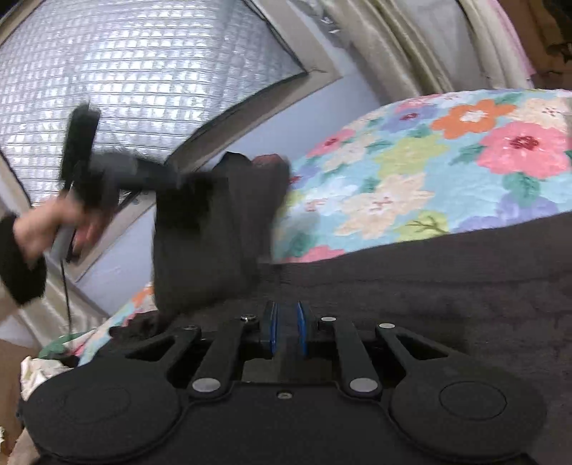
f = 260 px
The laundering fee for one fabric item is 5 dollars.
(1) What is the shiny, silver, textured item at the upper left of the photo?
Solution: It appears to be a reflective, quilted cover over a window.
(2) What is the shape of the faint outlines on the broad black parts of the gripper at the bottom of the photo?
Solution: The faint outlines are round.
(3) Which one is less deep in the scene, the dark grey garment at (447,286) or pixel (492,333)? Tell me briefly.
Solution: That would be pixel (492,333).
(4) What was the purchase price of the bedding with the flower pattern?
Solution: The photo cannot show this.
(5) Determine whether the floral cover at (429,172) is positioned at a distance of less than 80 centimetres from the camera. Answer yes or no.
Solution: Yes.
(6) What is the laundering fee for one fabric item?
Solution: 5 dollars
